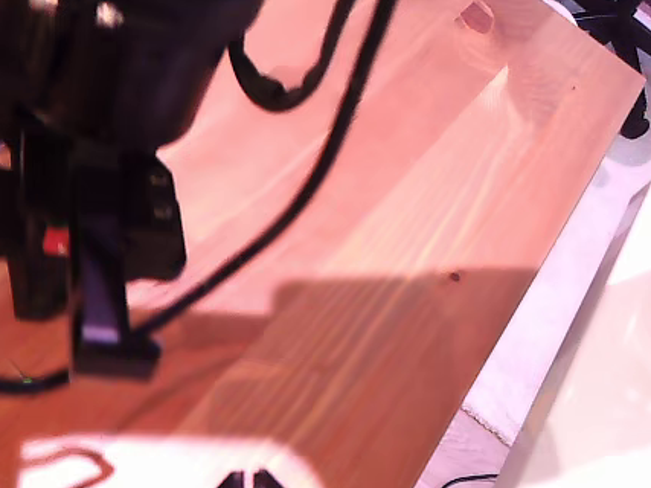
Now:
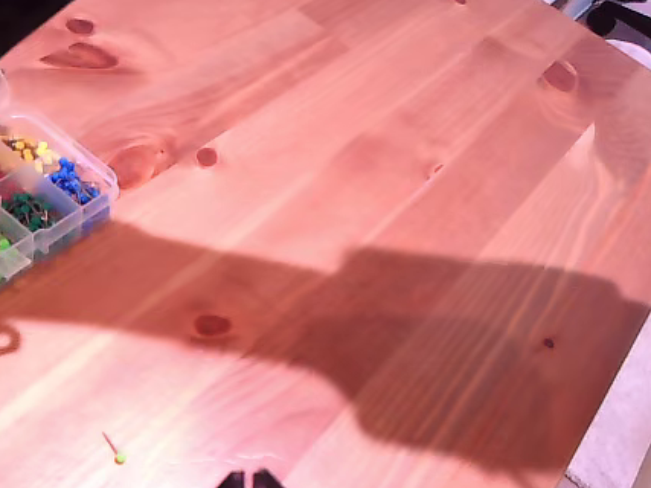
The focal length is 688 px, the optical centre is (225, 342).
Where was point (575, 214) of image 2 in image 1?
[485, 154]
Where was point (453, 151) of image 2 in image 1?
[371, 87]
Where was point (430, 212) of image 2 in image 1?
[347, 147]
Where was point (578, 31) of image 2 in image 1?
out of view
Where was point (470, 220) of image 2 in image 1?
[385, 156]
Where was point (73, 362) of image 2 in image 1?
out of view
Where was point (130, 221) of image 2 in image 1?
hidden
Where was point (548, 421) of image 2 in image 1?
[451, 351]
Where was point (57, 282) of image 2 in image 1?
out of view
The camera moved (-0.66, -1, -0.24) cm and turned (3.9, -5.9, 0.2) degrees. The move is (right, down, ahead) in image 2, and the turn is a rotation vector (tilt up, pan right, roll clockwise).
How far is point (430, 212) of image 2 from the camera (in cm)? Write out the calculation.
Match in image 1: (347, 147)
Lens distortion: small
Without the rotation = (347, 147) rotated by (-3.9, 5.9, -0.2) degrees = (418, 192)
Shift in y = 192 - 212 = -20 px
Pixels from centre = 192 - 342 = -150 px
Depth = (focal length * move down - pixels from centre * move ahead) / shift = (688 * (-1) - (-150) * (-0.24)) / (-20) = (-688 - 36) / (-20) = -724 / (-20) = 36.2 cm
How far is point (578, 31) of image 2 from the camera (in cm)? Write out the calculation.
Match in image 1: out of view, so can't triangulate
Depth by eye ~ 51.5 cm
